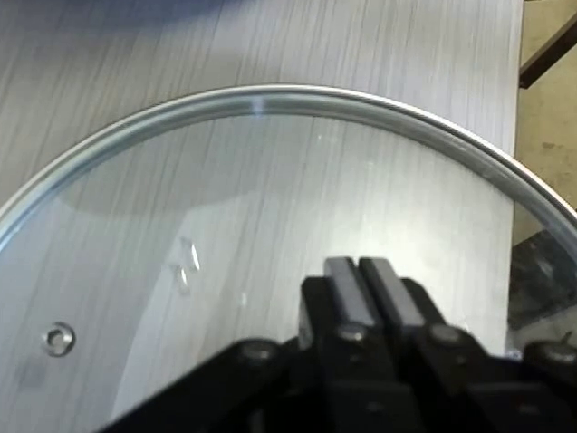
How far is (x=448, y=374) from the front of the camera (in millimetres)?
118

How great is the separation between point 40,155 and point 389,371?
165 mm

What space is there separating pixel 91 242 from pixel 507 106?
0.172 m

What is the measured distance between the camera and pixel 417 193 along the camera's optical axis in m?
0.251

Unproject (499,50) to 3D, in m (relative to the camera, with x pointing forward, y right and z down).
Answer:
(0.285, 0.087, -0.069)

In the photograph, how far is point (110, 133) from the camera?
23.7 cm

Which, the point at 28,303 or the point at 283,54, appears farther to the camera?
the point at 283,54

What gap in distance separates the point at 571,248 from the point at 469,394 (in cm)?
15.4

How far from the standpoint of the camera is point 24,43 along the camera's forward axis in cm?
24.8

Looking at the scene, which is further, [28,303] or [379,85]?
[379,85]

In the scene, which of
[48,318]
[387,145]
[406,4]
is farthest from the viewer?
[406,4]

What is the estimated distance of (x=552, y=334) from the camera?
23.7cm

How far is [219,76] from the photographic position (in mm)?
258

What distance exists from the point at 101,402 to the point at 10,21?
0.492ft

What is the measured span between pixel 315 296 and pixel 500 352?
10.4 cm

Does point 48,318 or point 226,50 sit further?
point 226,50

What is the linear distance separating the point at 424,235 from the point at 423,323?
111 millimetres

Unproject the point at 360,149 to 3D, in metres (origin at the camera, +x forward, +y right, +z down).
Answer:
(0.254, 0.027, -0.025)

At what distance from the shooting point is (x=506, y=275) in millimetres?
243

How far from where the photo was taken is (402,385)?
106mm

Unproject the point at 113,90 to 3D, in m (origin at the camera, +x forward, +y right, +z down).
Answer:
(0.247, -0.066, -0.048)

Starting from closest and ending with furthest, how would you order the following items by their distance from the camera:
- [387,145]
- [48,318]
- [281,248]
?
[48,318]
[281,248]
[387,145]

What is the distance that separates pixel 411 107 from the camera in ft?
0.843
